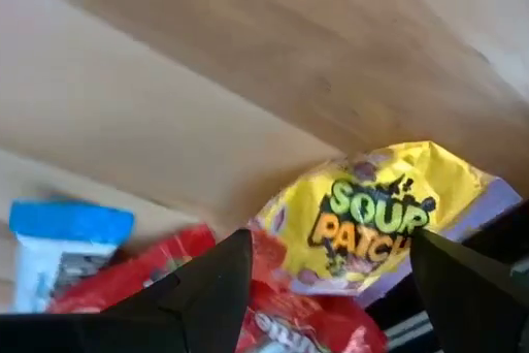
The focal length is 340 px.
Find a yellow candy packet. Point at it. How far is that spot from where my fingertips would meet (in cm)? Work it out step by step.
Where the fingertips would meet: at (336, 242), depth ~ 10.9 cm
Yellow candy packet: at (342, 218), depth ~ 10.7 cm
Forward = object depth - fingertip depth = 10.7 - 10.9 = -0.2 cm
Right of the fingertips ~ 0.2 cm
Down from the fingertips ~ -0.8 cm
Straight-line distance = sqrt(forward**2 + right**2 + down**2) = sqrt((-0.2)**2 + 0.2**2 + (-0.8)**2) = 0.8 cm
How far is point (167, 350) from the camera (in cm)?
5.3
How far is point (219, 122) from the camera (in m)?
0.092
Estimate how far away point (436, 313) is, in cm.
8.9
